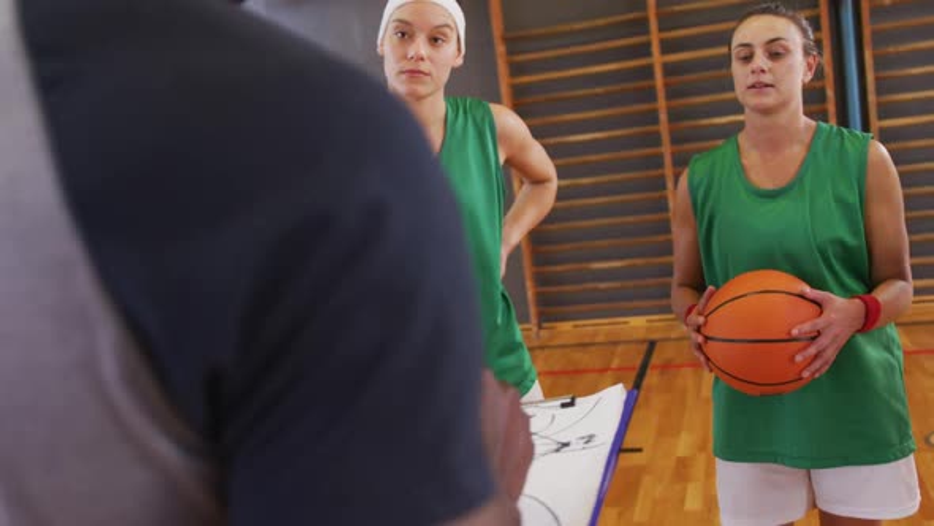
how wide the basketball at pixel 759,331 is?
0.8 ft
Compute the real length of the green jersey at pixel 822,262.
2.2 ft
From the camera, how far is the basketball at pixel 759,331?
8.3 ft
